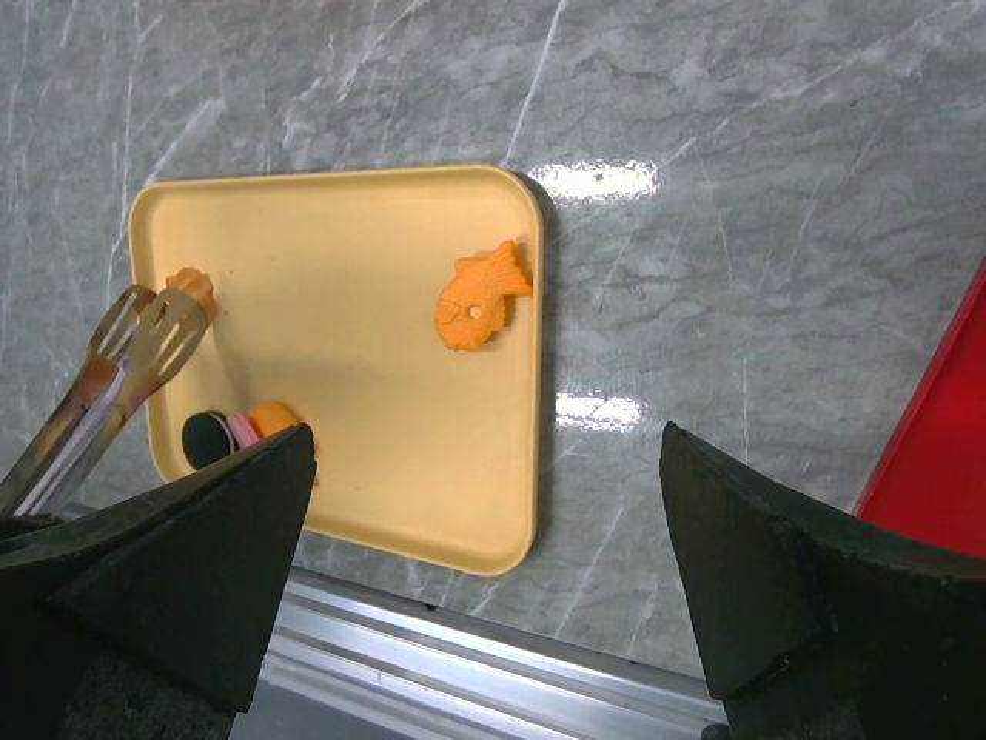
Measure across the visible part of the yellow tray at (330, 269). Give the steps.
True size ≈ 22.3 cm
Opposite edges: (335, 173), (335, 535)
Size in the image = 535 - 173 = 362 px
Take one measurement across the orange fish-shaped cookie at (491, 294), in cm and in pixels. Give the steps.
True size ≈ 5.1 cm
Opposite edges: (436, 316), (528, 280)
Size in the image = √((528 - 436)² + (316 - 280)²) = 99 px
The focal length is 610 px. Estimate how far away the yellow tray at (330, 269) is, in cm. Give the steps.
Distance = focal length × true size / size in the image = 610 × 22.3 / 362 = 37.6 cm
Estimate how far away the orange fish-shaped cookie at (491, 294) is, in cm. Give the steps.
Distance = focal length × true size / size in the image = 610 × 5.1 / 99 = 31.4 cm
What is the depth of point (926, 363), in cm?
24.5
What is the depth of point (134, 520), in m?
0.09
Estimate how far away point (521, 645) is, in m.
0.35
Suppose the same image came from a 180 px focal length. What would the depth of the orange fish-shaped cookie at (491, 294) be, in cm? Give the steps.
Distance = focal length × true size / size in the image = 180 × 5.1 / 99 = 9.3 cm
